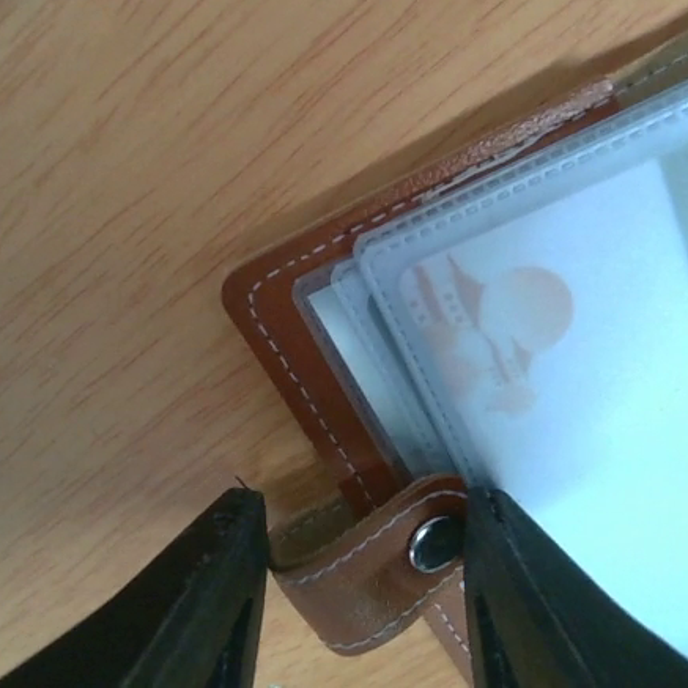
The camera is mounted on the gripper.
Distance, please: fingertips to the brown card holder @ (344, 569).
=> 0.3 inches
